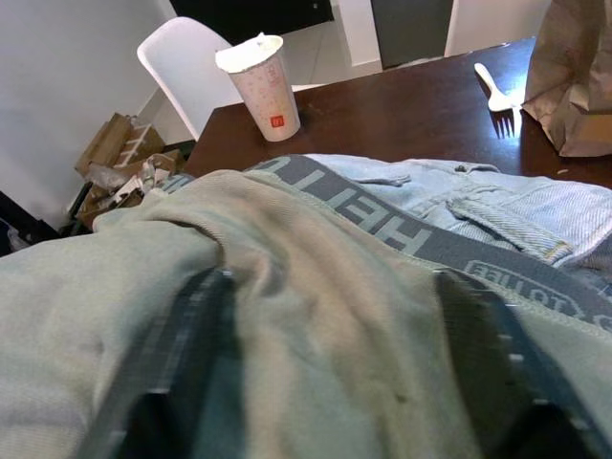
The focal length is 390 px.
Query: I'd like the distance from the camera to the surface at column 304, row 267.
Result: Approx. 4.8in
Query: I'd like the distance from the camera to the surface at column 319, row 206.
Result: Approx. 6.2in
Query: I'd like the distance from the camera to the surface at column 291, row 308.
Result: Approx. 4.3in
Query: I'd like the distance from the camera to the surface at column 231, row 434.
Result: Approx. 3.3in
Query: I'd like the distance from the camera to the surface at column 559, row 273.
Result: Approx. 5.6in
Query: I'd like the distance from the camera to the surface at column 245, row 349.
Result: Approx. 3.9in
